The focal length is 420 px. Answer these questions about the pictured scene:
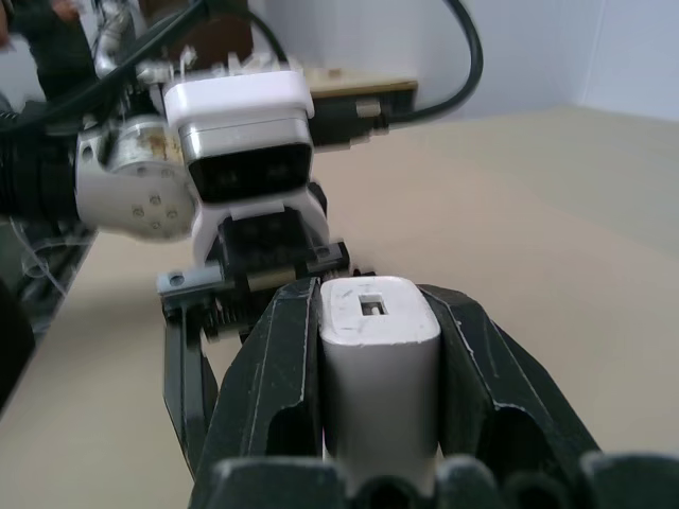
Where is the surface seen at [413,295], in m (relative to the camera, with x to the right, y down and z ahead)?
(0.016, 0.008, 0.084)

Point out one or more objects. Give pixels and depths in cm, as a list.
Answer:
- white charger [378,361]: 7.0 cm

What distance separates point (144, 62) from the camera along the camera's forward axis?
14.7cm

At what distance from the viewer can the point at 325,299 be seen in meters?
0.084

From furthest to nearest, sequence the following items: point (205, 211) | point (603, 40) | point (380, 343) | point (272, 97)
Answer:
point (603, 40) → point (205, 211) → point (272, 97) → point (380, 343)

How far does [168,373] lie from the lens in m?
0.140

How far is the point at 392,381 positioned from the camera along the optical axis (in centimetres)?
7.1

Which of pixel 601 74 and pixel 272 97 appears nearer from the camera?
pixel 272 97

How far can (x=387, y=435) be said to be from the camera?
0.075 m

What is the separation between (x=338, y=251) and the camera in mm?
172

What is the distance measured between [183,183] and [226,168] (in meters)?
0.089

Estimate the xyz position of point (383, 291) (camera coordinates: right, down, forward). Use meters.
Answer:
(0.010, 0.008, 0.086)

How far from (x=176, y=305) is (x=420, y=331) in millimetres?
113

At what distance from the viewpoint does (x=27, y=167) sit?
0.214 meters

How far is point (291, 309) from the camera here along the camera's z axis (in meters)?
0.077

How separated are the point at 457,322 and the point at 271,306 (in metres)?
0.034

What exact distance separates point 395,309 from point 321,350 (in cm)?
1.6

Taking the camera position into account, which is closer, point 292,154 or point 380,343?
point 380,343
